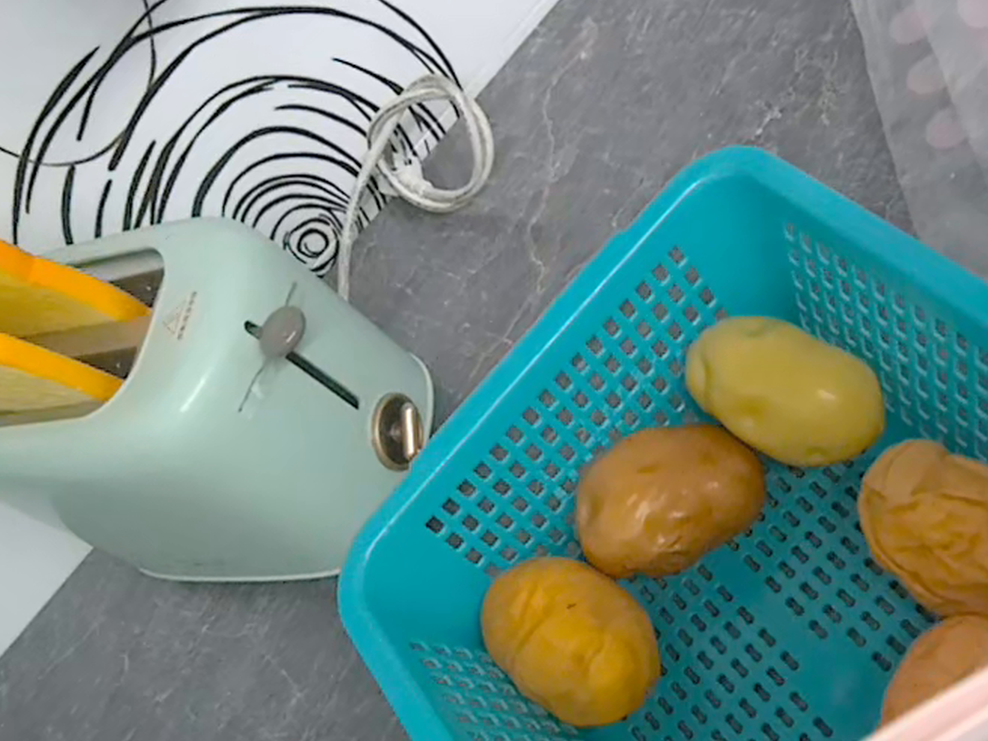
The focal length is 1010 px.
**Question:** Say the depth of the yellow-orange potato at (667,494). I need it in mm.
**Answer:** 443

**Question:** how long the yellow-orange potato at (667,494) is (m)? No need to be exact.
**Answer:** 0.09

